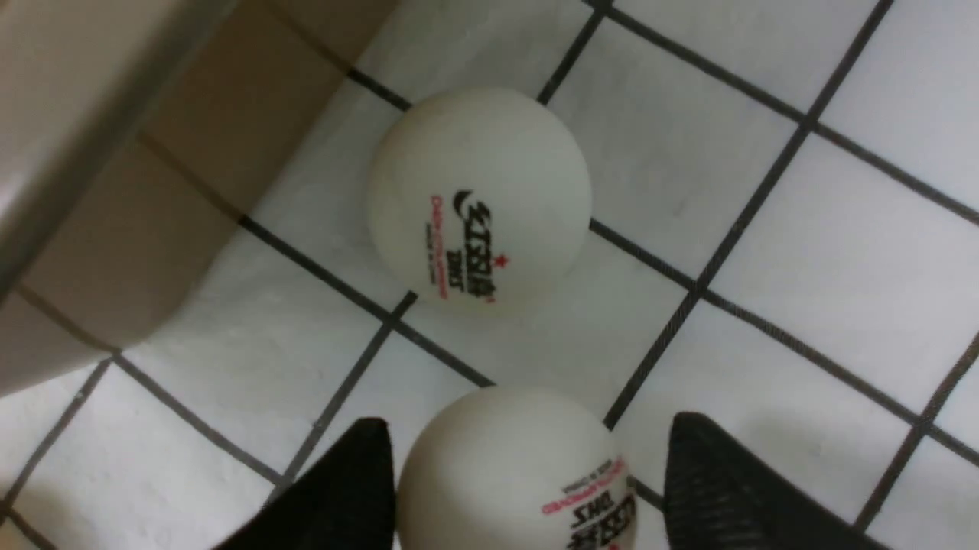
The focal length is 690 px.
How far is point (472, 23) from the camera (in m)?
0.145
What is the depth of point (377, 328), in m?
0.139
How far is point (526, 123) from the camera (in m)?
0.107
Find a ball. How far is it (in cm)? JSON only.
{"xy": [515, 486], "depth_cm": 9.6}
